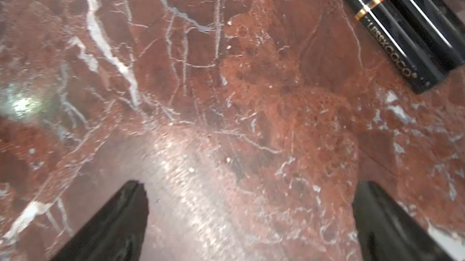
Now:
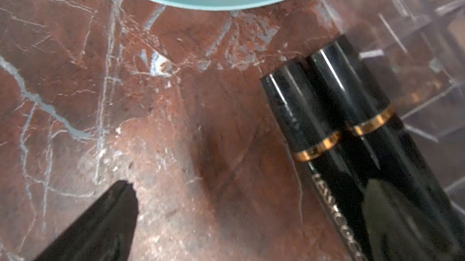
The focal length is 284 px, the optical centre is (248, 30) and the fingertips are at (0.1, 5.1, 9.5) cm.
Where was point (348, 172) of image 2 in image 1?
[391, 17]
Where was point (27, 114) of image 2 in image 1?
[169, 20]
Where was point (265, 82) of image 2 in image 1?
out of view
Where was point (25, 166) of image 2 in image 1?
[170, 52]
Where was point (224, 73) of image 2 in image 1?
out of view
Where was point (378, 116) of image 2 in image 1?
out of view
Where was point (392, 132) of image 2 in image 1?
out of view
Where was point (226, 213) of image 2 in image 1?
[307, 66]
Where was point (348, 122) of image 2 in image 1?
out of view
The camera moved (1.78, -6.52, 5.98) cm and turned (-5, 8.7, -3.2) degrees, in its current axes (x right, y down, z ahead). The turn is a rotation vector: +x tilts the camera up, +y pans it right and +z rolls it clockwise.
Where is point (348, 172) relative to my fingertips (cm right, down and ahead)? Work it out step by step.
Same point in image 1: (391, 17)
Lens distortion: small
With the camera's turn undone = (391, 17) rotated by (5, -8.7, 3.2) degrees = (342, 0)
Parallax in y = 0 − 172 = -172 px
Pixels from centre = 0 − 30 = -30 px
Depth = (focal length × move down − pixels from centre × move ahead) ÷ parallax = (284 × (-6.52) − (-30) × 5.98) ÷ (-172) = (-1851.68 − (-179.4)) ÷ (-172) = -1672.28 ÷ (-172) = 9.7 cm
Right of the camera ≈ 3.4 cm
Down from the camera ≈ 4.5 cm
From the fingertips = (right, down, depth) − fingertips = (3.4, 4.5, 9.7) − (0.1, 5.1, 9.5) = (3.3, -0.6, 0.2) cm
Between the fingers? maybe
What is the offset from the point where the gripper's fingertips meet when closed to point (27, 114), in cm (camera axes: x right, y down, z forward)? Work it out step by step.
Same point in image 1: (169, 20)
Lens distortion: small
With the camera's turn undone = (169, 20) rotated by (5, -8.7, 3.2) degrees = (121, -12)
Parallax in y = -12 − 114 = -126 px
Pixels from centre = -12 − 30 = -42 px
Depth = (focal length × move down − pixels from centre × move ahead) ÷ parallax = (284 × (-6.52) − (-42) × 5.98) ÷ (-126) = (-1851.68 − (-251.16)) ÷ (-126) = -1600.52 ÷ (-126) = 12.7 cm
Right of the camera ≈ -9.9 cm
Down from the camera ≈ 3.5 cm
From the fingertips = (right, down, depth) − fingertips = (-9.9, 3.5, 12.7) − (0.1, 5.1, 9.5) = (-10.0, -1.6, 3.2) cm
Between the fingers? no
